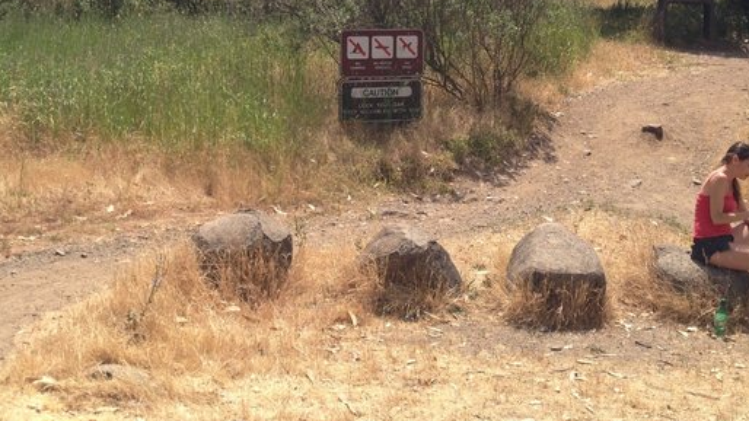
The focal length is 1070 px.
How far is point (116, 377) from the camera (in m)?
5.69
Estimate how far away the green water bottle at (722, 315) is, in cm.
681.2
